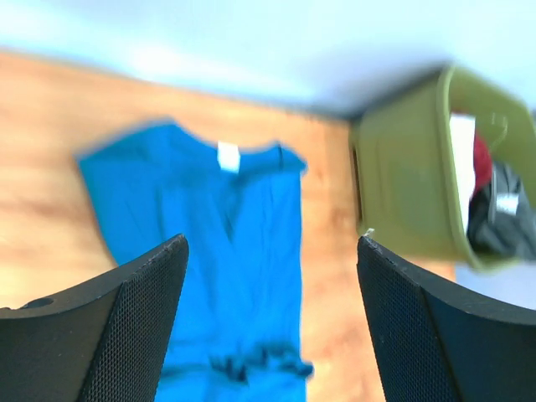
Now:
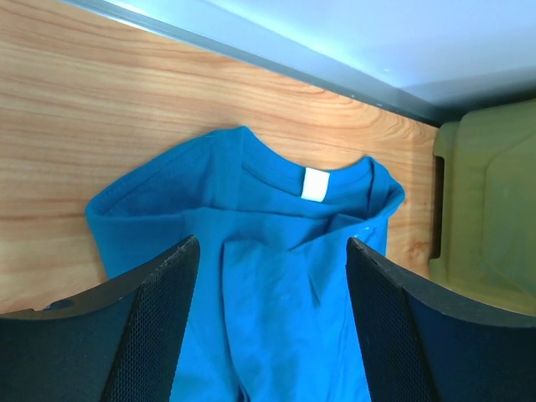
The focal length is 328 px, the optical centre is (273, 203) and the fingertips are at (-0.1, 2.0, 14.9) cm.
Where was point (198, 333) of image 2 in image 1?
[141, 228]
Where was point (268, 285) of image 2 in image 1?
[195, 215]
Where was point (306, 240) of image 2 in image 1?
[224, 190]
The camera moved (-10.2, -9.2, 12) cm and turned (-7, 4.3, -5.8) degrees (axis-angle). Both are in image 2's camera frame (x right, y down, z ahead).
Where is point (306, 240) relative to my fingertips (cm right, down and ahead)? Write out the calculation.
Same point in image 1: (224, 190)
Lens distortion: small
Corrected for the turn = (224, 190) rotated by (7, -4.3, 5.8) degrees = (201, 143)
Shift in x = 201 - 306 = -105 px
Pixels from centre = 201 - 273 = -72 px
Depth = (focal length * move right - pixels from centre * move ahead) / shift = (328 * (-10.2) - (-72) * 12) / (-105) = (-3345.6 - (-864)) / (-105) = -2481.6 / (-105) = 23.6 cm
Right of the camera = (x - centre x) * depth / focal length = (306 - 273) * 23.6 / 328 = 2.4 cm
Down from the camera = (y - centre y) * depth / focal length = (240 - 203) * 23.6 / 328 = 2.7 cm
Offset = (right, down, depth) - fingertips = (2.4, 2.7, 23.6) - (-0.1, 2.0, 14.9) = (2.5, 0.7, 8.7) cm
Is that point where the fingertips would close? no
